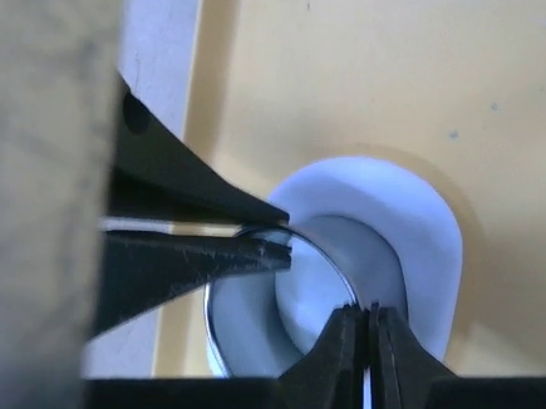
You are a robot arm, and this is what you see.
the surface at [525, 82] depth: 135 millimeters
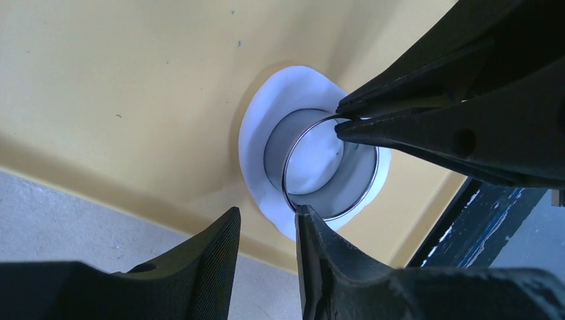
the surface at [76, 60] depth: 119 millimeters
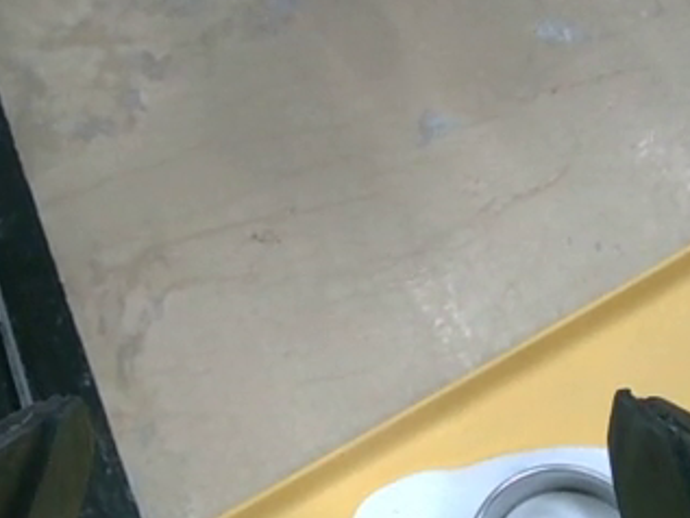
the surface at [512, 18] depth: 424 millimeters
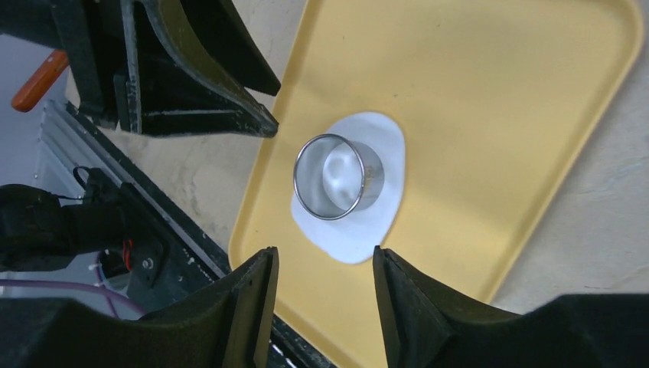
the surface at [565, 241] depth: 199 millimeters
